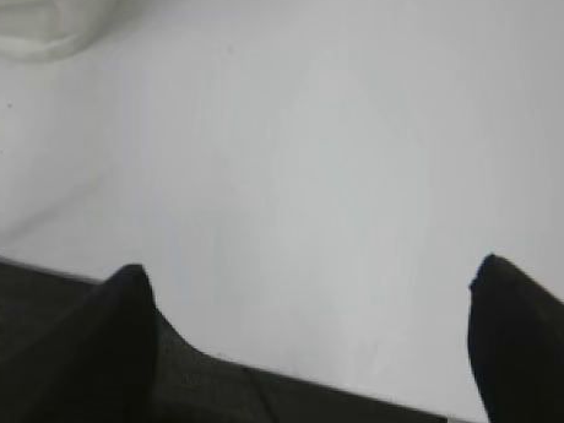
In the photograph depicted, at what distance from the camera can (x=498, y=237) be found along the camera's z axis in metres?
0.338

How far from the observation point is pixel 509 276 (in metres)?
0.106

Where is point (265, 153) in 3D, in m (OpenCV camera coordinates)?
(-0.010, -0.036, 0.374)

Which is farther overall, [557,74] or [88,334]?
[557,74]

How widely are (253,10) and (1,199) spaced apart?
0.202 metres

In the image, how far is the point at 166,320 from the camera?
1.140 ft

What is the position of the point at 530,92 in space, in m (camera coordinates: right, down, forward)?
(0.156, -0.075, 0.367)

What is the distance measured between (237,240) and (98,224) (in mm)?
85

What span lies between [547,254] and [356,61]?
16.9cm

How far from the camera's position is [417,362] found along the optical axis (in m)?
0.321

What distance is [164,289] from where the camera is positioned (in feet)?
1.158

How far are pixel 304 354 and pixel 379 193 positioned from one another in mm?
103

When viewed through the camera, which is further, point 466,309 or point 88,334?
point 466,309

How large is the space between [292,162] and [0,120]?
0.636 feet

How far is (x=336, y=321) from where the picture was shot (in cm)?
33.3

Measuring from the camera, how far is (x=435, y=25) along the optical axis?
39.2cm

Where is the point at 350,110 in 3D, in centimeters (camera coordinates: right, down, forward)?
(4.3, -6.4, 37.8)

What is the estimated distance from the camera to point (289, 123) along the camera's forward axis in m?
0.379

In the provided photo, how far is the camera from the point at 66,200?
1.243ft

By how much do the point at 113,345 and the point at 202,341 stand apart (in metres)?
0.246

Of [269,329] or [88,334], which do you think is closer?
[88,334]
